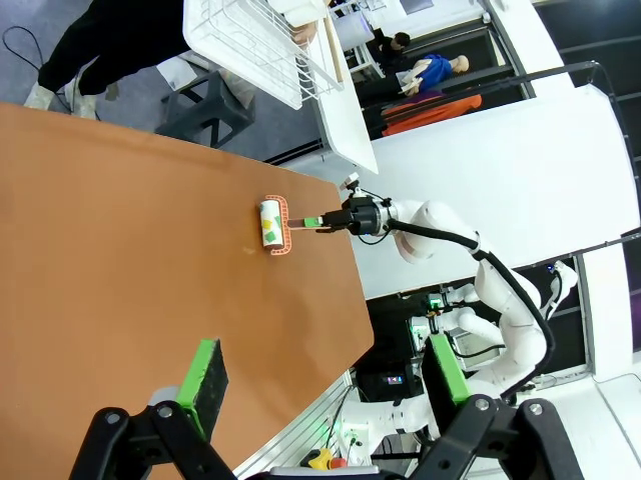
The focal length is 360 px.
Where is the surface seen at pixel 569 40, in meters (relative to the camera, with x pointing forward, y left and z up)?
(2.624, -2.525, 2.080)

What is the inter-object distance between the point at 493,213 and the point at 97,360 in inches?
88.16

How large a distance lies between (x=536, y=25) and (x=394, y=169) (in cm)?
237.4

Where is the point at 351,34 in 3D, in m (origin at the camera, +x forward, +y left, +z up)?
(2.374, -0.228, 1.564)

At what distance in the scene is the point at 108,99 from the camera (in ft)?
4.321

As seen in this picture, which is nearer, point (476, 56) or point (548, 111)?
point (548, 111)

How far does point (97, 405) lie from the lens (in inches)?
13.32

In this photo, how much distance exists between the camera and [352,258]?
1.213 metres

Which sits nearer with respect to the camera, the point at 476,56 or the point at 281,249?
the point at 281,249

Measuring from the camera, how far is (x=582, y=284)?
289.1 cm

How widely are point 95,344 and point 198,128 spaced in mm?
1507

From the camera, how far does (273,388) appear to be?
0.664 meters

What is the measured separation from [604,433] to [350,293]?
9.038ft

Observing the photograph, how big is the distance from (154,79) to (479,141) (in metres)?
1.924

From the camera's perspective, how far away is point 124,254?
17.18 inches

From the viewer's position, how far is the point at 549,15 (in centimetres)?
264.5

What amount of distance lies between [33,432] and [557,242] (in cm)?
251.9

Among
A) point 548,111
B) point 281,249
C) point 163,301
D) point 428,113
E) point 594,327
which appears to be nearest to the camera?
point 163,301

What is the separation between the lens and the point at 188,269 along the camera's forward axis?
0.547m

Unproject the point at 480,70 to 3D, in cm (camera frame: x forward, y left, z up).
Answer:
(282.3, -145.7, 159.5)

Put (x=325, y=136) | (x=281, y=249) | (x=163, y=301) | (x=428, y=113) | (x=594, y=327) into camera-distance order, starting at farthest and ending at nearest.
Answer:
1. (x=594, y=327)
2. (x=428, y=113)
3. (x=325, y=136)
4. (x=281, y=249)
5. (x=163, y=301)

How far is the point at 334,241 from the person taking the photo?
1.105 meters

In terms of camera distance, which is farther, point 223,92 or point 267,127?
point 267,127
